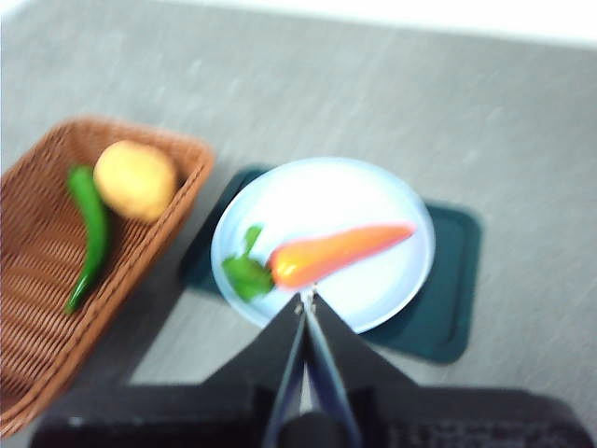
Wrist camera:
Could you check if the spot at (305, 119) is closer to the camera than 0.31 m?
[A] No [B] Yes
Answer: A
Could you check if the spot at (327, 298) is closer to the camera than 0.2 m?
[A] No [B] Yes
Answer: A
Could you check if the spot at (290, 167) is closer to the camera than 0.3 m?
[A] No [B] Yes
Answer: A
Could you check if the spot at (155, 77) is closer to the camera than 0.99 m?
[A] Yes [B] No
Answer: A
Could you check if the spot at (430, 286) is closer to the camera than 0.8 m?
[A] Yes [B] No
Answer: A
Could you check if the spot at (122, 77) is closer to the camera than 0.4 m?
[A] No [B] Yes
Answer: A
